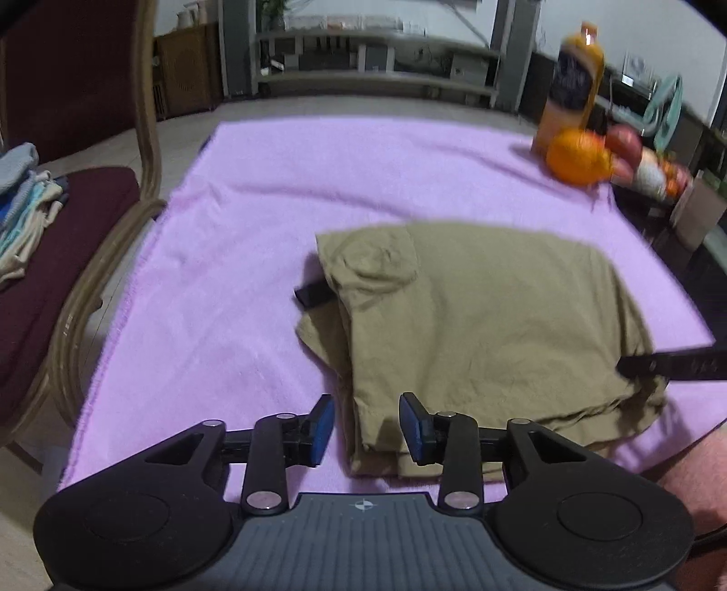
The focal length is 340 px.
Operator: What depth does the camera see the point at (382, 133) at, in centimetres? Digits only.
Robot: 47.6
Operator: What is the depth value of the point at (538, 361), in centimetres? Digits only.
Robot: 20.0
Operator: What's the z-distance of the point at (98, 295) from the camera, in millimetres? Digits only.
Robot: 238
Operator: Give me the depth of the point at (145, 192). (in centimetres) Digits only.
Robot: 34.8
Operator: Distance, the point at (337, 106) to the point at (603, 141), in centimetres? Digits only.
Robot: 162.7
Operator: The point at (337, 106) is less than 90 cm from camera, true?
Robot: no
